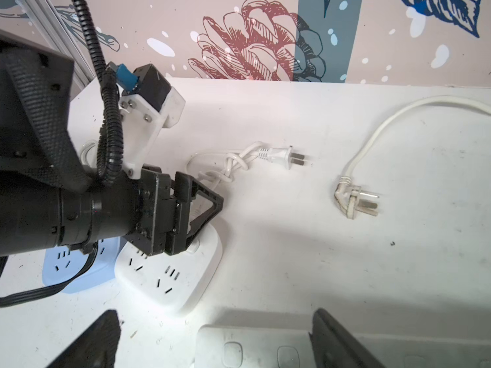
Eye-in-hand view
Query: Someone ordered these by distance from the lens, farthest first: the white two-prong plug near (281, 156), then the long white power strip near (259, 354). Is that correct or wrong?
Result: correct
Query: Ranked by vertical place in the image, with rank 1 nearest the top edge, which of the square white power strip near (170, 272) or the dirty three-prong plug near (358, 202) has the higher-numbered rank?
Result: the square white power strip
Query: In a Cartesian frame with y pointing up over the image, would subtracting the y of the dirty three-prong plug near (358, 202) from the y of the pale blue power strip near (72, 269) give a negative or positive number?
Result: negative
Query: Would the camera flash's light be weaker by the time it reached the long white power strip near (259, 354) than at the white two-prong plug near (281, 156)?
Result: no
Query: Explaining to a person looking back at the camera: is the dirty three-prong plug near (358, 202) on their left or right relative to the square white power strip near (170, 272)?
Result: left
Query: If the box drawn around the long white power strip near (259, 354) is expanded until it covers the square white power strip near (170, 272) too, which vertical edge of the box stays where it was, the left or right one?
Result: right
